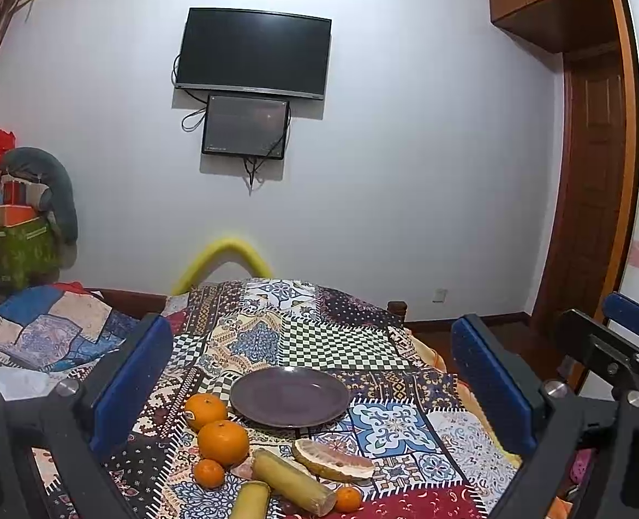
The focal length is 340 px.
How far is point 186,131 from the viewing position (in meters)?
1.454

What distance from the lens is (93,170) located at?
139.8 cm

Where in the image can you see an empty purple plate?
[289,396]

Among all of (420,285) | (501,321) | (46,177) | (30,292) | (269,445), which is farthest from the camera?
(501,321)

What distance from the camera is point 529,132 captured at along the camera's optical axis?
1.791 m

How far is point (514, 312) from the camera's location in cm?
220.5

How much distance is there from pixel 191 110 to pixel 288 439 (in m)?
1.507

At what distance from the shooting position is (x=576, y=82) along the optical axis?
153.8cm

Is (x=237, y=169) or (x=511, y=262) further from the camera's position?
(x=511, y=262)

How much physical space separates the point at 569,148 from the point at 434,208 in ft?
3.753

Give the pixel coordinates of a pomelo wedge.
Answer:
(333, 461)

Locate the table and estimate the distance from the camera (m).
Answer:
(339, 338), 0.775 m

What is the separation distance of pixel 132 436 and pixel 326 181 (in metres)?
1.474

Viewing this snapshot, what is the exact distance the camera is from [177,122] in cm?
143.1

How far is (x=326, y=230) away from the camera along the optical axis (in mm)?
1729

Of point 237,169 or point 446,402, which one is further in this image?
point 237,169

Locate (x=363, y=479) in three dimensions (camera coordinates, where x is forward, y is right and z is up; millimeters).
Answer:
(358, 56, -282)

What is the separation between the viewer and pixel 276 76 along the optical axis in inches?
54.72

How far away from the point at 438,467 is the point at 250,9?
1798 mm

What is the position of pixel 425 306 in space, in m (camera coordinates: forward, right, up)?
(2.003, 0.657, -0.304)
